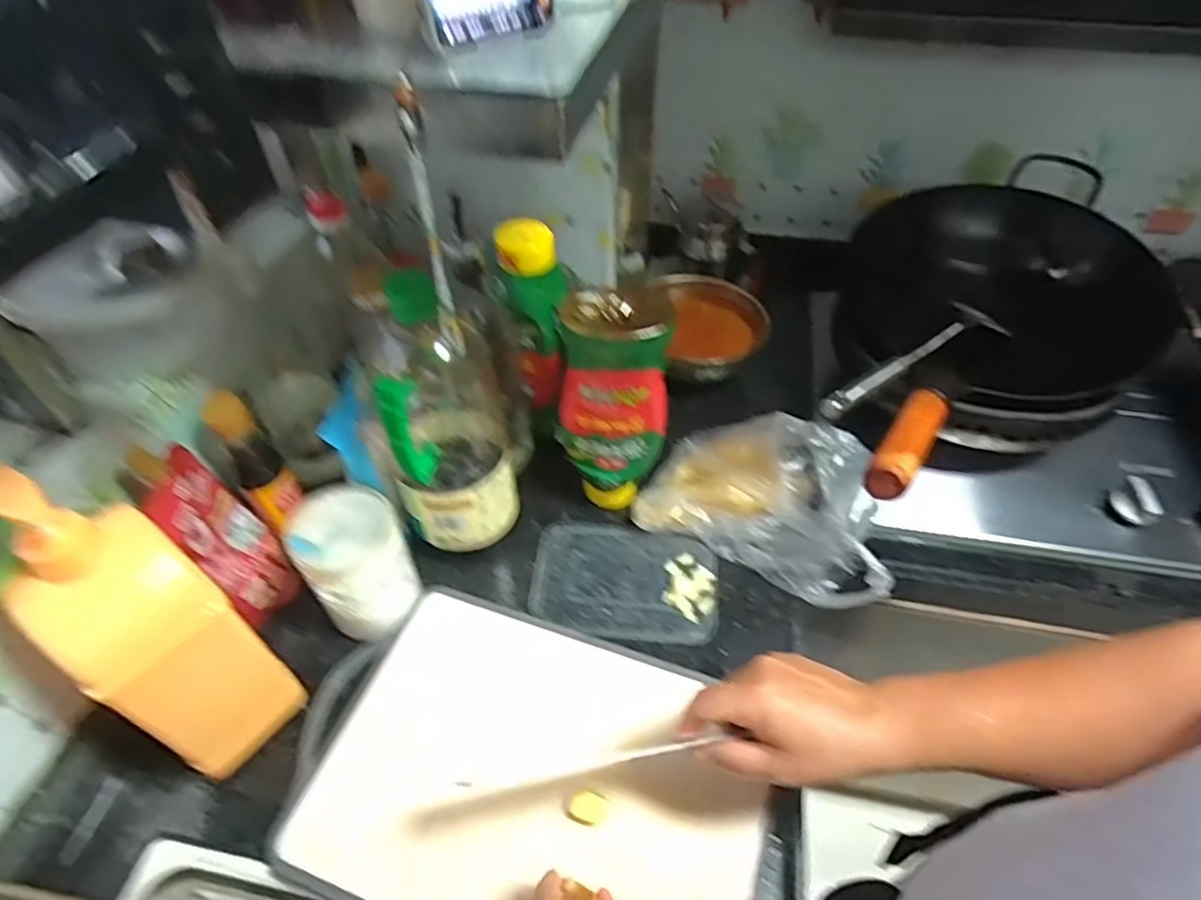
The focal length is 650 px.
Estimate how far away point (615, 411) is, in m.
0.58
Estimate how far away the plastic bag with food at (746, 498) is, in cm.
61.3
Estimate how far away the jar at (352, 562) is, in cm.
56.6
